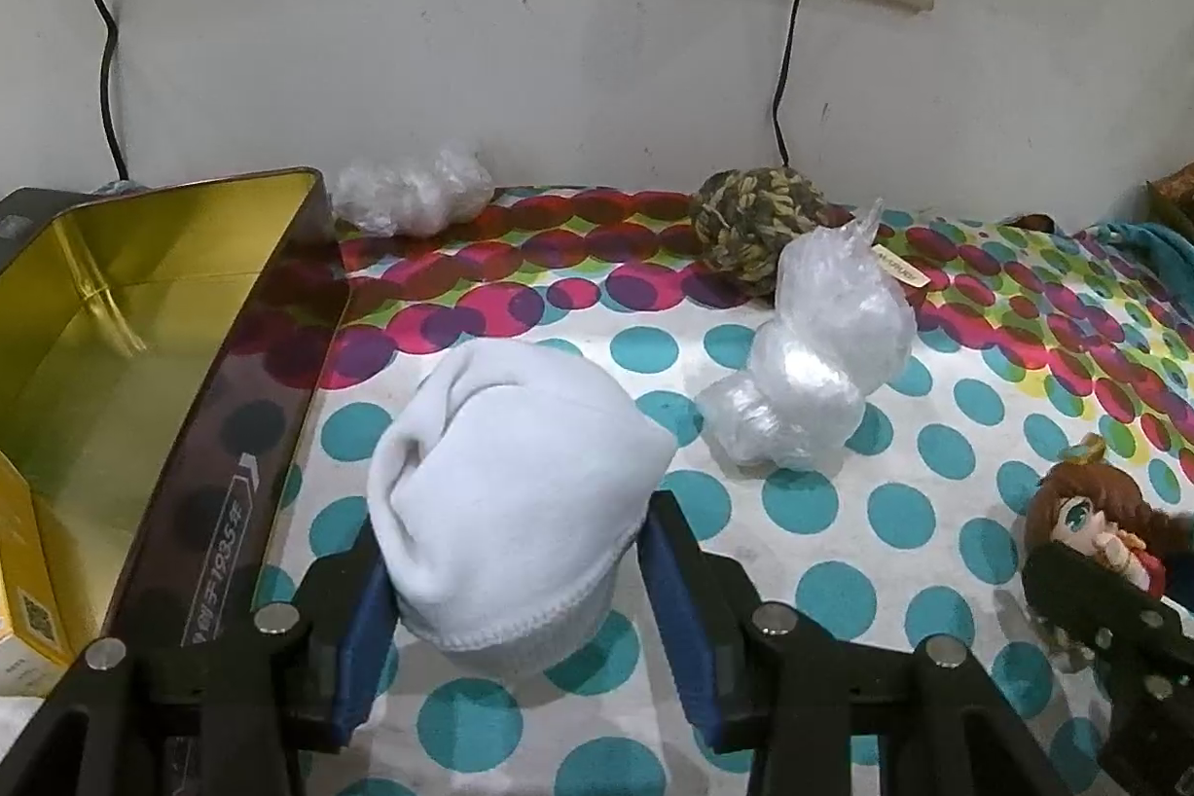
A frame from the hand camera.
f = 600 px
Q: How wide is the white sock seen at (516, 499), for grasping purposes? Round it. Reply in plain English.
A: The white sock seen at (516, 499): about 5 centimeters.
Q: For the log: distance between the polka-dot bedsheet seen at (972, 412) and the white sock seen at (516, 499)? Round it. Reply in plain English.
A: That's roughly 19 centimeters.
Q: Which is farther from the spot the photo was taken from, the polka-dot bedsheet seen at (972, 412) or the white sock seen at (516, 499)? Reply in plain English.
A: The polka-dot bedsheet, by depth.
